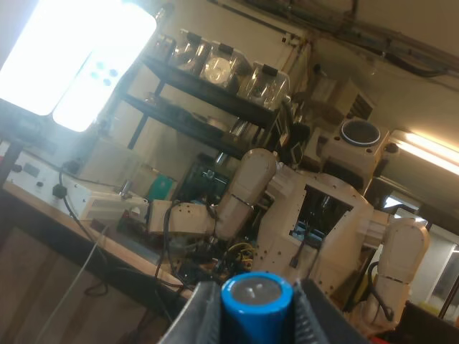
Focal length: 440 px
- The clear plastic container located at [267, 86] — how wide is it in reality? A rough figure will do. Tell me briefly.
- Best guess: 29 cm.
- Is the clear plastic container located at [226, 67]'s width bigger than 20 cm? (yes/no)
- yes
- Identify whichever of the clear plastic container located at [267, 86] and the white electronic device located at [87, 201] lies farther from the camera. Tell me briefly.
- My answer is the clear plastic container.
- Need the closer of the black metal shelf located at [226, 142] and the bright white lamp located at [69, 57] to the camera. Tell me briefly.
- Pretty sure it's the bright white lamp.
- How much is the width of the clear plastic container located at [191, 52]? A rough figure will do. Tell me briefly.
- Around 24 cm across.
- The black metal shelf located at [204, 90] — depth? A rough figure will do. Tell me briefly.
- About 312 cm from the camera.
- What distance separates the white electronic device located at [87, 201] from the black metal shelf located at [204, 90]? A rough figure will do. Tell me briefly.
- It comes to 207 cm.
